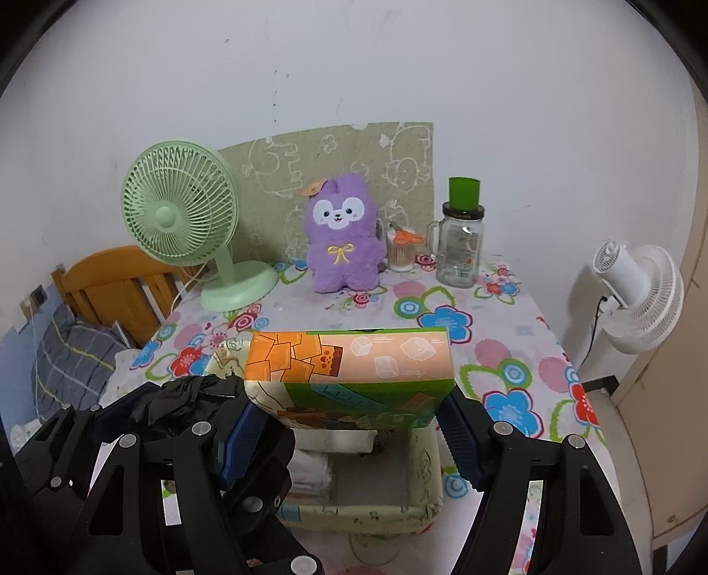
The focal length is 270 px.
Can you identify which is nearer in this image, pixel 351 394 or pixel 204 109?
pixel 351 394

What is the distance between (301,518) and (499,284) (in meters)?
0.477

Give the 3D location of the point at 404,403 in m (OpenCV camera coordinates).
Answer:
(0.018, 0.034, 0.087)

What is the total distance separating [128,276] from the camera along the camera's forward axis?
630 millimetres

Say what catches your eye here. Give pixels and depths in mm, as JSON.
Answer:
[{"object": "table", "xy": [508, 319], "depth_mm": 376}, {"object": "orange-and-green tissue pack", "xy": [349, 369], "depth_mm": 85}, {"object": "green fan", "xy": [186, 220], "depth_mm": 333}]

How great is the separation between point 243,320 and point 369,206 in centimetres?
29.8

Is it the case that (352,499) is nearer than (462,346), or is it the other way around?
(352,499)

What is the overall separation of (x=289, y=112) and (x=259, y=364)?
1.713 ft

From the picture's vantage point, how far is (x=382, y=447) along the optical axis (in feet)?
0.778

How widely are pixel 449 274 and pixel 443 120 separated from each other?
301 millimetres

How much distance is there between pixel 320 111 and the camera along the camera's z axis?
42.2cm

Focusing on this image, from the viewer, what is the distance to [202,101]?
0.395 meters

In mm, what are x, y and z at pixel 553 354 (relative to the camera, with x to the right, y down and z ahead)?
(285, 72, 303)

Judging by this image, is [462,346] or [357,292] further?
[357,292]

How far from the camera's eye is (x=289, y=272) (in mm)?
566

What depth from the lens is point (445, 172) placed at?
0.476 metres

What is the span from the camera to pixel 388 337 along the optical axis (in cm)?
9.0

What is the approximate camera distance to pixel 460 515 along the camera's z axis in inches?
6.81
